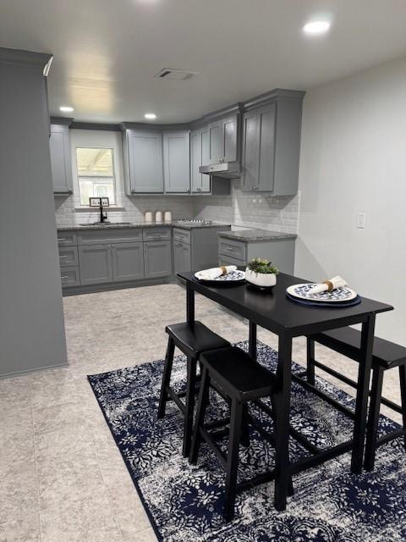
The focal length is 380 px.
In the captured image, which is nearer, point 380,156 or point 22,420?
point 22,420

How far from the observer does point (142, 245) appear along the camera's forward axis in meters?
5.68

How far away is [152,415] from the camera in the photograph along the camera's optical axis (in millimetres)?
2436

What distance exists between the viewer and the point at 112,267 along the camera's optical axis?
550 cm

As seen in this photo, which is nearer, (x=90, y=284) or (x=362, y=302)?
(x=362, y=302)

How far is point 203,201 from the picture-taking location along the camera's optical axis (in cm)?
626

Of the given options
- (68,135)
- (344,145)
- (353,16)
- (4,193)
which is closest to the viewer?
(353,16)

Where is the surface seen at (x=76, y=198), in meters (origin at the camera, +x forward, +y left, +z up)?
(5.77, 1.92, 1.10)

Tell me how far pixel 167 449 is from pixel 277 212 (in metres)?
3.10

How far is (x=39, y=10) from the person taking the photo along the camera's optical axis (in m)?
2.13

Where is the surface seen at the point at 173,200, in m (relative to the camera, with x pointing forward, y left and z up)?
(6.45, 0.50, 1.20)

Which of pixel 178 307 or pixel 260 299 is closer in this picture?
pixel 260 299

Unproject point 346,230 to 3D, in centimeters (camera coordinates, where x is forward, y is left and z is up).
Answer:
(357, -135, 38)

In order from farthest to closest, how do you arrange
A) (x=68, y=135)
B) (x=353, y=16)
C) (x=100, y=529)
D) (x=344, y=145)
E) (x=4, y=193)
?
(x=68, y=135), (x=344, y=145), (x=4, y=193), (x=353, y=16), (x=100, y=529)

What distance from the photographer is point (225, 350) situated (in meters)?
2.02

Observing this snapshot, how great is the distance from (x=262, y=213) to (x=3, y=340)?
3.19 meters

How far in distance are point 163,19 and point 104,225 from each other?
3.66 metres

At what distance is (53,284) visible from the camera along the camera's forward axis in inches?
118

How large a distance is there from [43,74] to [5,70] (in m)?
0.26

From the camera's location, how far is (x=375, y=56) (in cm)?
288

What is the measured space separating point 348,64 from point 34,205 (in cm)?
272

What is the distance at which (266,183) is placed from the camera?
4141 millimetres

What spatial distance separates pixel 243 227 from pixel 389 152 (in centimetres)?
232
